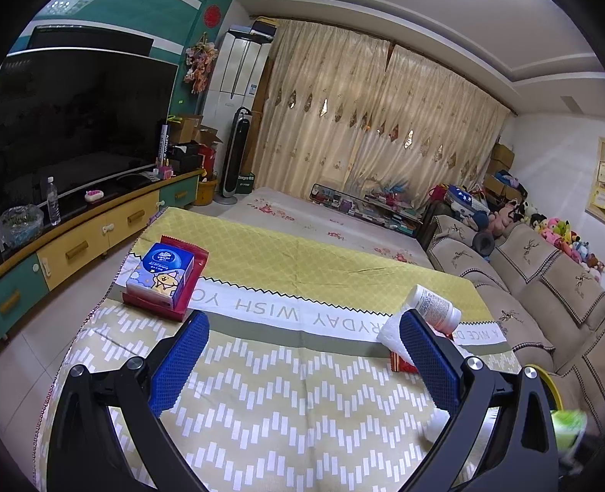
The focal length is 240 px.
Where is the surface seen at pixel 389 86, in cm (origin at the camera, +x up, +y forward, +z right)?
(183.8, 213.2, 99.5)

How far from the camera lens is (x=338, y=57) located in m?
2.059

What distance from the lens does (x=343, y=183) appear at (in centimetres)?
279.7

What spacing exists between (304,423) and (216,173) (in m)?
2.450

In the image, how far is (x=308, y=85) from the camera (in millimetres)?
2272

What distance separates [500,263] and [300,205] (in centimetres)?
202.0

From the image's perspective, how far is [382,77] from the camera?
2094 millimetres

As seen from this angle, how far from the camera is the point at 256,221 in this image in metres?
1.703

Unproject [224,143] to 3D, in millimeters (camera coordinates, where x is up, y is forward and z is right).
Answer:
(1048, 2162, -790)

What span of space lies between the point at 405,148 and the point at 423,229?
0.984m

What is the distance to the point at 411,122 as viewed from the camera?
7.489ft

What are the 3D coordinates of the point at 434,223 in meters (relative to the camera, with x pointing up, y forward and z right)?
(0.227, 2.103, 1.326)

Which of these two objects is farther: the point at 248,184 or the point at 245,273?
the point at 248,184

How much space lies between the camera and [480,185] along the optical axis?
86.63 inches

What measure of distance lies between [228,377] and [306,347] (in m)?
0.085

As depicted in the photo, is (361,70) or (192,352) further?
(361,70)

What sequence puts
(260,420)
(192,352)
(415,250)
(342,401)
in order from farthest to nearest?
(415,250) > (342,401) > (260,420) > (192,352)

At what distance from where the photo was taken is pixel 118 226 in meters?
1.113

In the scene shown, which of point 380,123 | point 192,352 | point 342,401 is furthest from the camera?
point 380,123

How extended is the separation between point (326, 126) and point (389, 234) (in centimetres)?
142.1

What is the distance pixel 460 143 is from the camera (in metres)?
2.205

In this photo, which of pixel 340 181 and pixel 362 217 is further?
pixel 340 181

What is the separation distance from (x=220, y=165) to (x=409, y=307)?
238.2cm
